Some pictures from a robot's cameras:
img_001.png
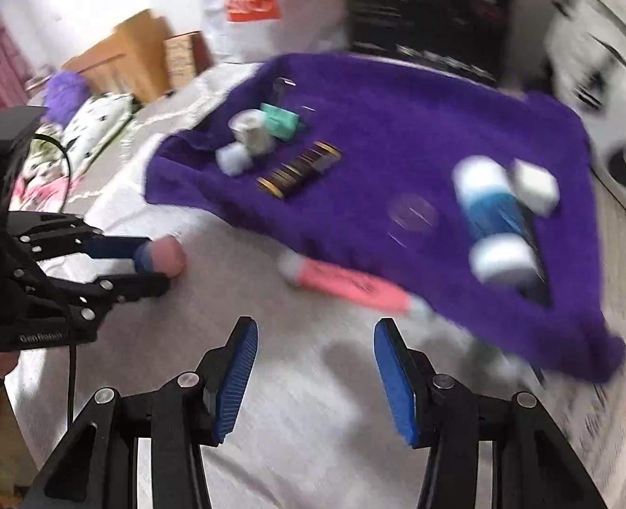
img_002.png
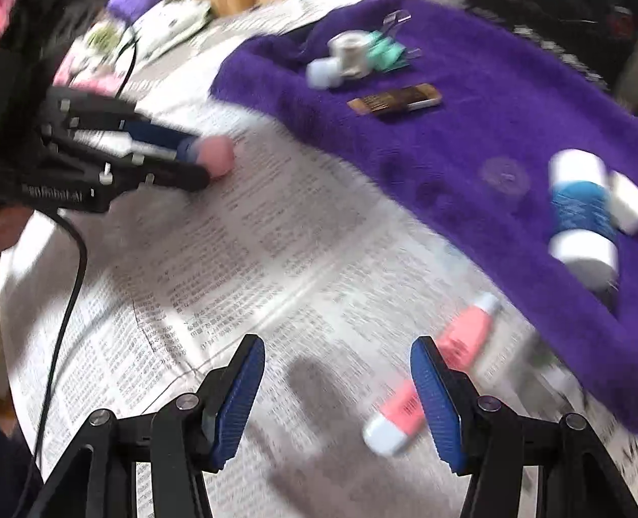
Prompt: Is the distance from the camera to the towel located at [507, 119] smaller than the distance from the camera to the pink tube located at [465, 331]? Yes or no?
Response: no

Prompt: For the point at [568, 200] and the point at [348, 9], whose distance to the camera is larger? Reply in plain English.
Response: I think the point at [348, 9].

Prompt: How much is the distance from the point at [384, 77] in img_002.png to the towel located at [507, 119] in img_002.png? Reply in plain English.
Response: Straight line: 4.0 in.

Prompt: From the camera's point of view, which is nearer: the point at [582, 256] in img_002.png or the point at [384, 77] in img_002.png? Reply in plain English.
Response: The point at [582, 256] in img_002.png is closer to the camera.

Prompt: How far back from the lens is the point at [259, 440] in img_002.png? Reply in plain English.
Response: Its depth is about 4.8 in.

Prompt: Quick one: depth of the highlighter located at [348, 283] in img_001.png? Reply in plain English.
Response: Around 6.3 in.

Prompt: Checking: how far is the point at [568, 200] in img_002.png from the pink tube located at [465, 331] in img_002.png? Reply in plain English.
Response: Roughly 3.5 in in a straight line.

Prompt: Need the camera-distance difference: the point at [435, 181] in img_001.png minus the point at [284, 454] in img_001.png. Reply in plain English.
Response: Close to 2.8 in.

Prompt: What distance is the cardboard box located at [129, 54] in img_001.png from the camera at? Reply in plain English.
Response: I'd estimate 23.7 in.

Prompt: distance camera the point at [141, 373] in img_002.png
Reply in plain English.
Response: The point at [141, 373] in img_002.png sits about 5.5 in away.

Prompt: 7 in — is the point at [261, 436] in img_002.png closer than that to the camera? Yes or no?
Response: yes

